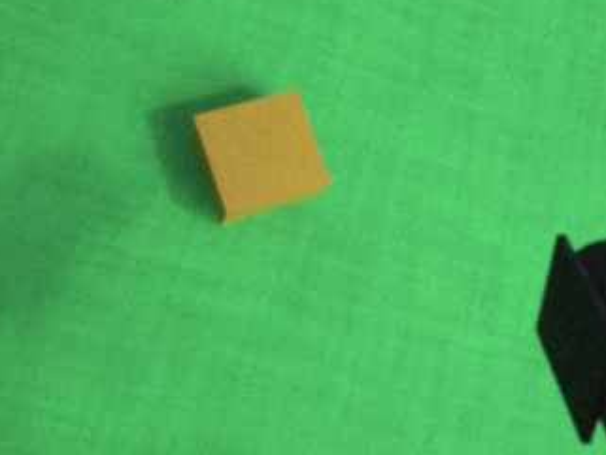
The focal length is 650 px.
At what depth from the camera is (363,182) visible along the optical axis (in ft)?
0.752

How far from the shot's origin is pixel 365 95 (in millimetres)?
235

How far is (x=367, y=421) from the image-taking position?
0.711 feet

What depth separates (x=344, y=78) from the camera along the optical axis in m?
0.234

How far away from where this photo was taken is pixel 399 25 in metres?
0.242

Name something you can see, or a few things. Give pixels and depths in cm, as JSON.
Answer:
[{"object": "block", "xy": [257, 155], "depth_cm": 20.0}]
